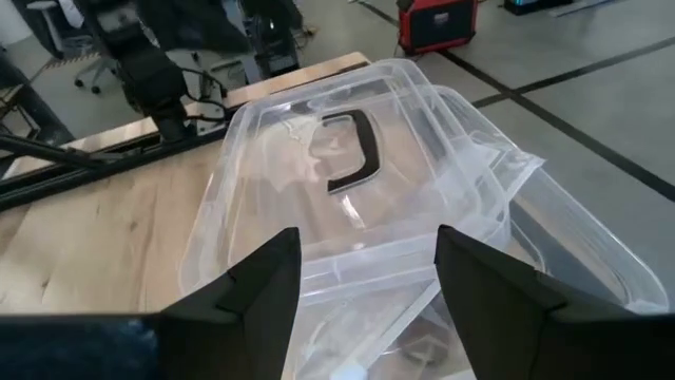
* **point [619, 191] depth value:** 1.28 metres
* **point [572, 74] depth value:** 1.89 metres
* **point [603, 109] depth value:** 1.62 metres
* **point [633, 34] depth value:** 2.10 metres
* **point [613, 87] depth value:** 1.74 metres
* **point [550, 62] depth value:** 2.03 metres
